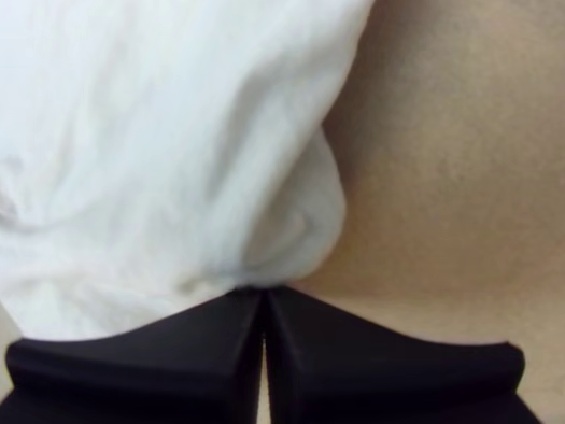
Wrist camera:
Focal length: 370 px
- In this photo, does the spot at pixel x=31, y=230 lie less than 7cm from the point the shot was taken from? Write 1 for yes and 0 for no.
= 0
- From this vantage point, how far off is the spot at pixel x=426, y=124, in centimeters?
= 9.3
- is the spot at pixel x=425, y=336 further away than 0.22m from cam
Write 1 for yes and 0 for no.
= 0
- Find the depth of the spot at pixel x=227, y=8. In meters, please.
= 0.093
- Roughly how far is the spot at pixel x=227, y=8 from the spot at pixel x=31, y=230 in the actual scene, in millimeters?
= 130
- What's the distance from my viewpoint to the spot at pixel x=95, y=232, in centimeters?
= 12.9
